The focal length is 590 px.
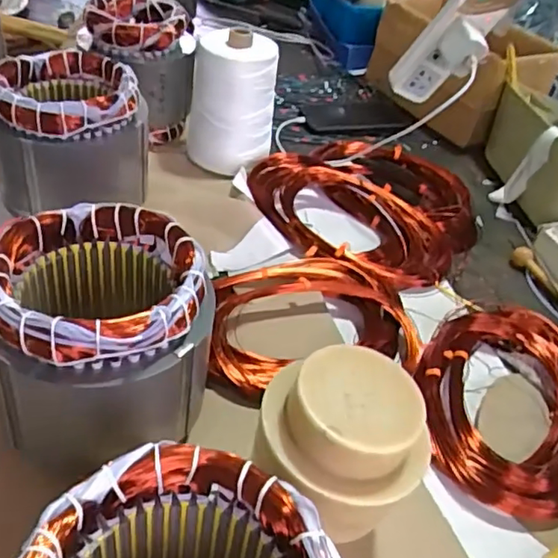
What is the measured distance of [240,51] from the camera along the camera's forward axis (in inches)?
29.22

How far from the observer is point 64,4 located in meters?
1.294

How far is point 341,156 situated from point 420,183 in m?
0.122

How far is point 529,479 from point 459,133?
63.6cm

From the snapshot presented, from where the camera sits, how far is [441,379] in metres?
0.574

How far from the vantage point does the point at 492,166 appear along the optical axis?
99.3 centimetres

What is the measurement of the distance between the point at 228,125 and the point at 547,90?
54.0cm

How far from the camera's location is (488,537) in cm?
45.6

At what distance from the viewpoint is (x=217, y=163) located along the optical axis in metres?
0.792

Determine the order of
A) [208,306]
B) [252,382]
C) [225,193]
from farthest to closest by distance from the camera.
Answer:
[225,193] → [252,382] → [208,306]

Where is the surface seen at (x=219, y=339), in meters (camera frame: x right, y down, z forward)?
(-0.055, 0.056, 0.540)

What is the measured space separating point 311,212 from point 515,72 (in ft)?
1.297

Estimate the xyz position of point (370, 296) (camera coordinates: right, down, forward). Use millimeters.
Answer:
(94, 18, 611)

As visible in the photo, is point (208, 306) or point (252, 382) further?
point (252, 382)

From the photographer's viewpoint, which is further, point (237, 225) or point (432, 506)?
point (237, 225)

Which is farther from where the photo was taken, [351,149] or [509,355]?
[351,149]

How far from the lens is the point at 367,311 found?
61.9 centimetres

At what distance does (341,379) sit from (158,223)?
17.0cm

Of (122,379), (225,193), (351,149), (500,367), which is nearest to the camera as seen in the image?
(122,379)

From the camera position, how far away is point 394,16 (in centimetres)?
106.9

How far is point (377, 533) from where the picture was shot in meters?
0.446

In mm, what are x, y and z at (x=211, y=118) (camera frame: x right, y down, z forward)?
(-88, -208, 761)

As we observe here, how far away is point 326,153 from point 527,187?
0.280 m
